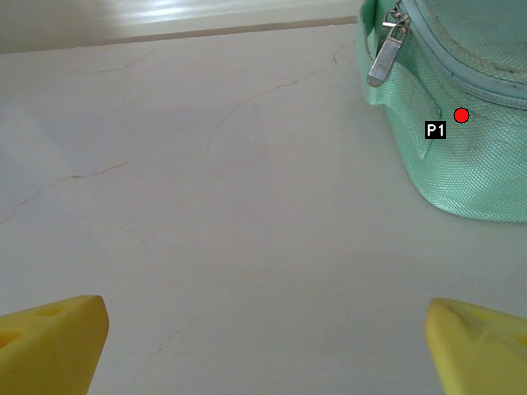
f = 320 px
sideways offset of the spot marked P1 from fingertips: 3.5 inches right
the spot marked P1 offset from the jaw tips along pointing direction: 3.1 inches
